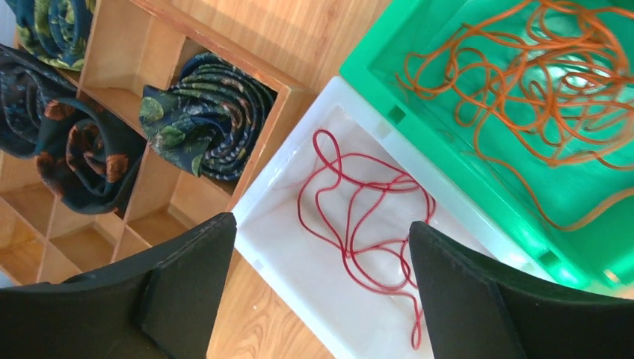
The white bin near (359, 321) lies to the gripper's right.
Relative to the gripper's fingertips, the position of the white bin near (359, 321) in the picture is lower.
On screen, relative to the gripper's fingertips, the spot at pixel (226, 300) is lower.
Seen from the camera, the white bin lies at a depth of 8.3 in.
